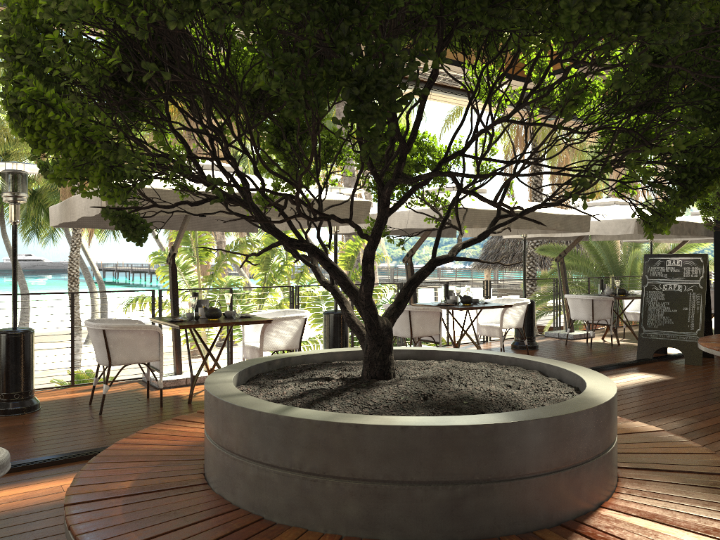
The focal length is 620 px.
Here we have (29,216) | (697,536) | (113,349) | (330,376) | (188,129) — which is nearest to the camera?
(697,536)

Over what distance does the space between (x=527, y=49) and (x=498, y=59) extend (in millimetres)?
1155

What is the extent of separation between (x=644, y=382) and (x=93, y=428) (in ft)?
17.8

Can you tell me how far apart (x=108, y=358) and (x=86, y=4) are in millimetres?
4474

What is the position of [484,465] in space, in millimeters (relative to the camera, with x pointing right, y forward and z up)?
(355, 1785, -595)

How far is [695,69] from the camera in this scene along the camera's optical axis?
214 centimetres

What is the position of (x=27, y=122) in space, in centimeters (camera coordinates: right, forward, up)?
(-94, 175, 38)

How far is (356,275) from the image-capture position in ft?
47.4

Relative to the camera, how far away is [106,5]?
4.39 ft

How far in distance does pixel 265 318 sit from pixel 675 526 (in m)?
4.66

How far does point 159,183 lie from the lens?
4855mm

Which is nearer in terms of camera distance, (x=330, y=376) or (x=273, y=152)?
(x=330, y=376)

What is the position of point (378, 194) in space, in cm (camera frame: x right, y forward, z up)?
(7, 222, 23)

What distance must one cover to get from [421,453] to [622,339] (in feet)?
30.9

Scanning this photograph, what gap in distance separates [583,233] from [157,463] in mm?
7778

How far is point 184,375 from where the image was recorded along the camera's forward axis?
6675mm

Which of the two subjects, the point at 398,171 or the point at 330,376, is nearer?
the point at 398,171

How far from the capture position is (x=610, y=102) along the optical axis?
8.34 feet

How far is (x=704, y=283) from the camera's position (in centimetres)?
792

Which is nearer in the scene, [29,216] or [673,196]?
[673,196]

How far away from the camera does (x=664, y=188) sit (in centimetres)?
190

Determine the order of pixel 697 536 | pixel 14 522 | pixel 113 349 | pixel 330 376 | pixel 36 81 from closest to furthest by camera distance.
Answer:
pixel 36 81 → pixel 697 536 → pixel 330 376 → pixel 14 522 → pixel 113 349

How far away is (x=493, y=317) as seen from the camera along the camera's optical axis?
865cm
